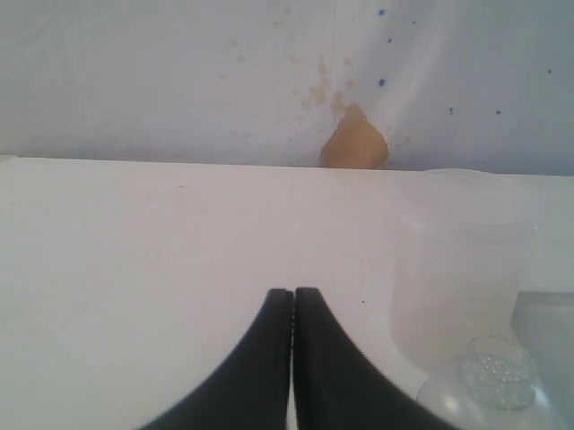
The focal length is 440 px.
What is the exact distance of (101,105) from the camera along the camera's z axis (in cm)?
74.7

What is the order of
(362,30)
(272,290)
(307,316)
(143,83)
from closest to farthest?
(307,316), (272,290), (362,30), (143,83)

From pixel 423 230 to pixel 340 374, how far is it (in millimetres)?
238

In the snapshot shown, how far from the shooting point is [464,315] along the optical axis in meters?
0.32

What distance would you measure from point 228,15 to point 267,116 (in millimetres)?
162

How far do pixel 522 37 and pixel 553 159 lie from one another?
20.7cm

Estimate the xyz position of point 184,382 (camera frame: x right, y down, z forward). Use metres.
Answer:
(-0.079, 0.147, 0.350)

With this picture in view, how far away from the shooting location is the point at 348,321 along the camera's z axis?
40.7 cm

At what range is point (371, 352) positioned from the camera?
0.37 metres

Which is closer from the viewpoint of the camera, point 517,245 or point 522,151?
point 517,245

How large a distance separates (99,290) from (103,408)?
0.14 meters

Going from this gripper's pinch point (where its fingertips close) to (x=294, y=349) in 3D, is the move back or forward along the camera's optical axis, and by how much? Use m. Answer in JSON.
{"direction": "back", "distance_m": 0.023}

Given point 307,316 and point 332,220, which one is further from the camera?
point 332,220

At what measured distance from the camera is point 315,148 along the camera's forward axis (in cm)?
74.5

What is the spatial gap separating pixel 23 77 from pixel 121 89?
0.17 metres

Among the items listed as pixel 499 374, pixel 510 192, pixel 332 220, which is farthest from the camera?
pixel 332 220

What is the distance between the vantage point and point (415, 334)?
0.35 meters

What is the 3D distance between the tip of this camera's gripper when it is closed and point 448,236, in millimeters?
200

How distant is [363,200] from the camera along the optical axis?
0.63 metres

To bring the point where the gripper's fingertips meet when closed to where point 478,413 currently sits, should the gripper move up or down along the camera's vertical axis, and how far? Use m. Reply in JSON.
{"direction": "down", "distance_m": 0.098}

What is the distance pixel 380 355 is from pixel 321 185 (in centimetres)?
33.7

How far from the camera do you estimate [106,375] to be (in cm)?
35.6

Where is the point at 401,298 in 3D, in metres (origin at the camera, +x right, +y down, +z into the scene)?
(0.092, 0.082, 0.352)

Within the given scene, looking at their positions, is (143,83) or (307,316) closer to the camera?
(307,316)

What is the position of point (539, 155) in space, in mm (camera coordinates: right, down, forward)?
(407, -64, 715)

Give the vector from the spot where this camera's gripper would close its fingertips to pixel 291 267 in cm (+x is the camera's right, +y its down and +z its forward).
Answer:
(0.5, 4.7, 36.3)

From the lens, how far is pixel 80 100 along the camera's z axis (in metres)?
0.75
